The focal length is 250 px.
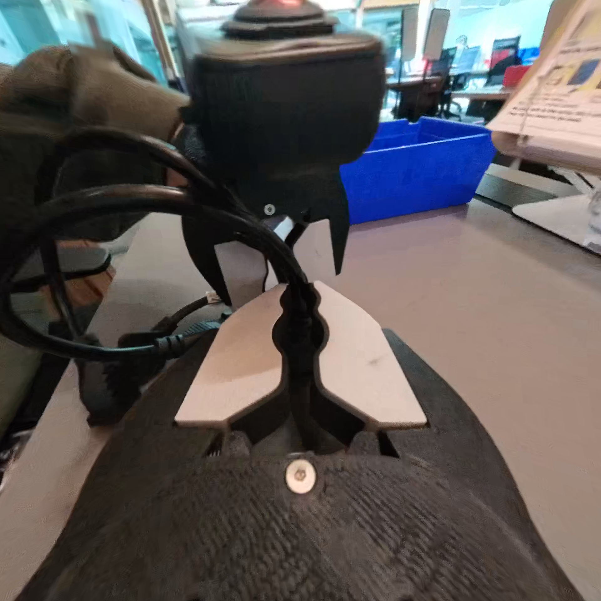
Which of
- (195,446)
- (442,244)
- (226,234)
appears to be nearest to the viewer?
(195,446)

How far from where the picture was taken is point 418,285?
0.277 m

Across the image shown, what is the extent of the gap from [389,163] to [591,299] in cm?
26.2

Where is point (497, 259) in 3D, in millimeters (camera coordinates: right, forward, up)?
(236, 302, 49)

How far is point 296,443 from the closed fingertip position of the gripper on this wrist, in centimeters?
10.6

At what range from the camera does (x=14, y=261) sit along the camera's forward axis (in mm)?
80

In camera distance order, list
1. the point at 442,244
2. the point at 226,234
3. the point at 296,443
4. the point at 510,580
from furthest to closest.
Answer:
the point at 442,244
the point at 296,443
the point at 226,234
the point at 510,580

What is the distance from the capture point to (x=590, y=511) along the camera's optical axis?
0.131 m

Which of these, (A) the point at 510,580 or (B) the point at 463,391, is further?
(B) the point at 463,391

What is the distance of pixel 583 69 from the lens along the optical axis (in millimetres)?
268

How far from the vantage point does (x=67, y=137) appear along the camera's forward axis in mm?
100

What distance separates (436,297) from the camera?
26.2 cm

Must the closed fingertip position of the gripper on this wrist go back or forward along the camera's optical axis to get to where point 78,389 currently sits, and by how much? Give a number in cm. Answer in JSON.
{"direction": "forward", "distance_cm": 7.0}

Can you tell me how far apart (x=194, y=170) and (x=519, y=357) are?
0.260 meters

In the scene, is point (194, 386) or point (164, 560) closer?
point (164, 560)

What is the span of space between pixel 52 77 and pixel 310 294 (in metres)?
0.196

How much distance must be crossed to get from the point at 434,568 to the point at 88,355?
18.2 centimetres

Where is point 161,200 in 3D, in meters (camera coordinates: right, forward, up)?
(-0.046, 0.083, 0.033)

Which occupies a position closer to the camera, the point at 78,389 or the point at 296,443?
the point at 296,443

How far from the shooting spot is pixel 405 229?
14.71 inches

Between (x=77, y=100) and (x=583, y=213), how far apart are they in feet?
1.883

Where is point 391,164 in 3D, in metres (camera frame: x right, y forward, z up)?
(0.123, 0.341, 0.184)

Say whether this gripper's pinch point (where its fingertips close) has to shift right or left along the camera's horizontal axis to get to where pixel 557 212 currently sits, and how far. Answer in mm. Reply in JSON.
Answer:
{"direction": "right", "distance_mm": 373}

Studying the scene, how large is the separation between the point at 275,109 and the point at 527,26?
19.760 feet

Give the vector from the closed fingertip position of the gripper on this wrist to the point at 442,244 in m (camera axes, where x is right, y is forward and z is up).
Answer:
(0.189, 0.193, 0.067)

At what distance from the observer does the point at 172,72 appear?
155.54 inches

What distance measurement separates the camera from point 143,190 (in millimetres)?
80
